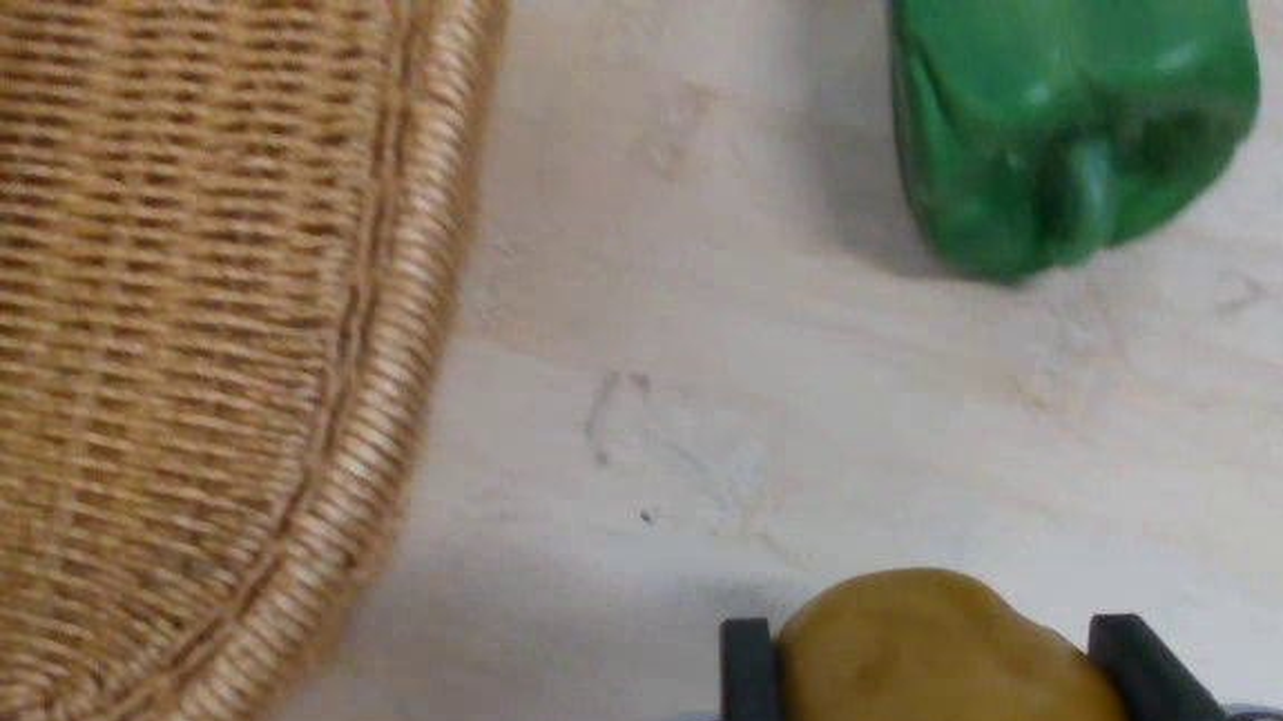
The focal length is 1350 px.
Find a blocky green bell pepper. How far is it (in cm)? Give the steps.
Position in the image: (1063, 123)
Opposite edges: (898, 139), (1239, 139)
Size in pixels = 1239 - 898 = 341 px
Real size ≈ 6.1 cm
Distance = focal length × real size / size in pixels = 1350 × 6.1 / 341 = 24.1 cm
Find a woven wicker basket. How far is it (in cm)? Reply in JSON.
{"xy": [235, 177], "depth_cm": 30.1}
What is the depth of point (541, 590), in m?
0.276
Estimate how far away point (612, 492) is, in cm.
27.9
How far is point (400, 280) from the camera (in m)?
0.273
